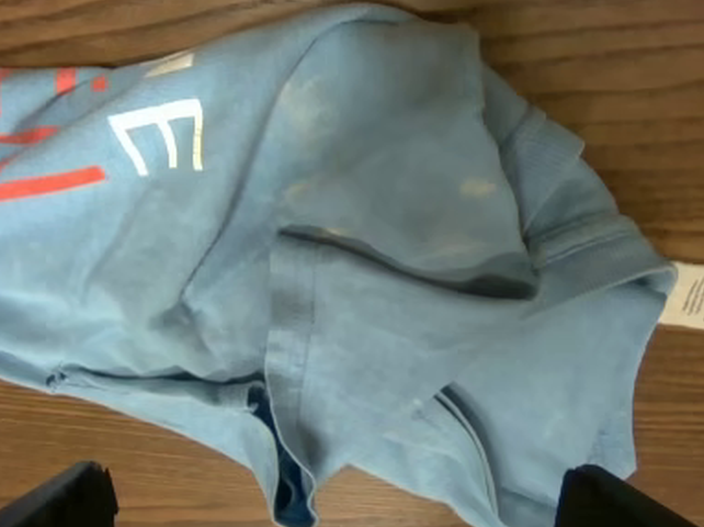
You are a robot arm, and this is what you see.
Question: How far does the hand need to go straight ahead to be even with the small white paper tag near (701, 294) (cm)?
Answer: 12.5

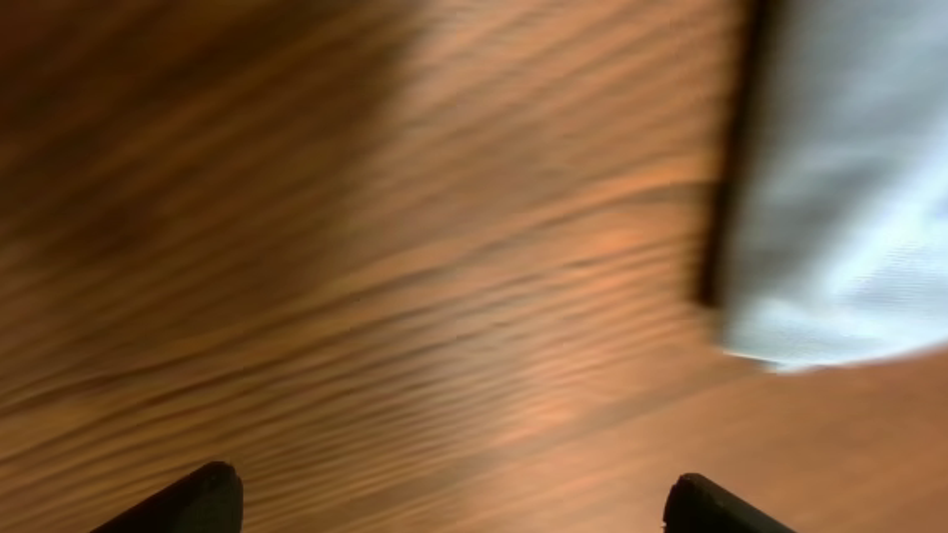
Question: How far does the hand need to go straight ahead to be even with the light blue garment near (858, 277) (cm)?
Answer: 7.4

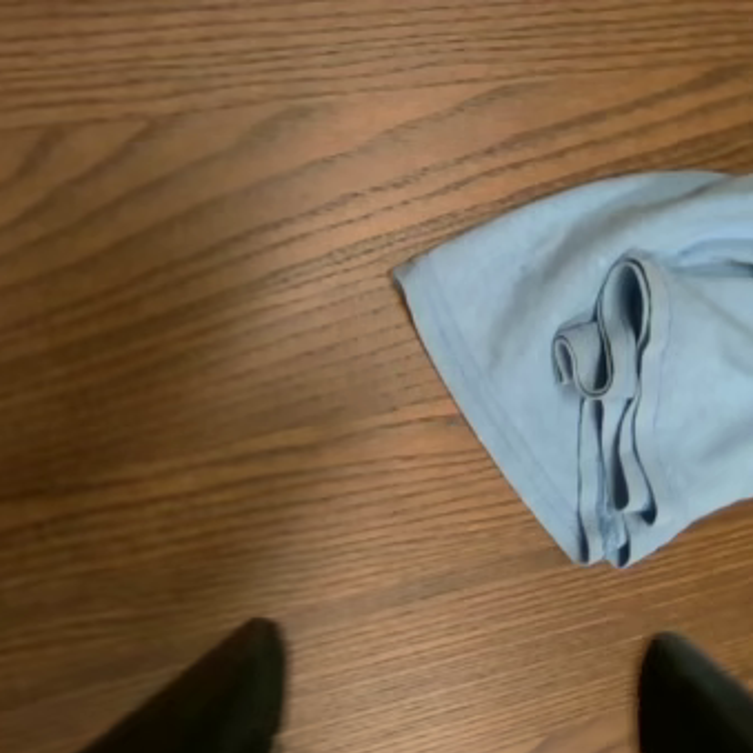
Question: How far does the hand need to go straight ahead to be even with the light blue garment near (703, 332) (cm)?
Answer: 22.9

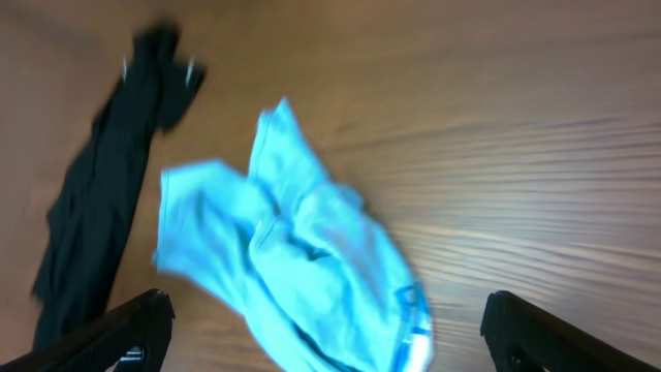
Question: How far does the hand need to go straight ahead to be even with the light blue garment near (270, 236) (cm)?
Answer: 25.2

